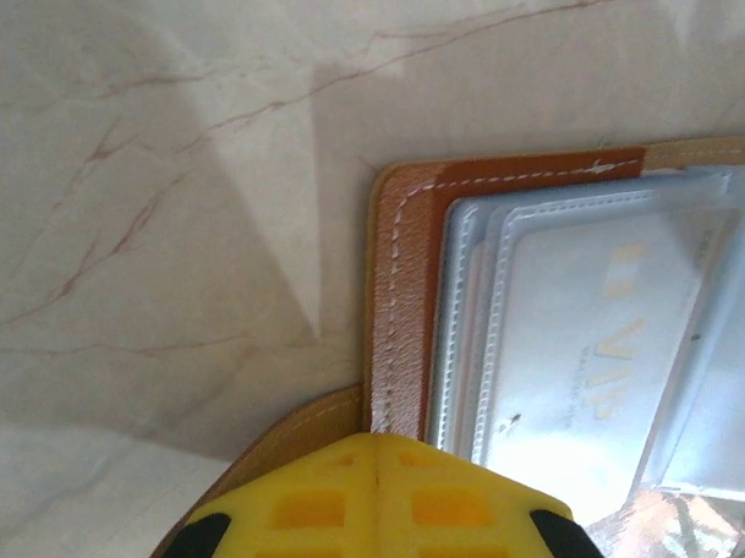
How should the TCP move, along its own three axes, to reach the pale silvery credit card at (595, 375)? Measure in cm. Round it. Return JSON. Count right and down and forward as positive.
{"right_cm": 5, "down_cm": -1, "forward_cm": 2}
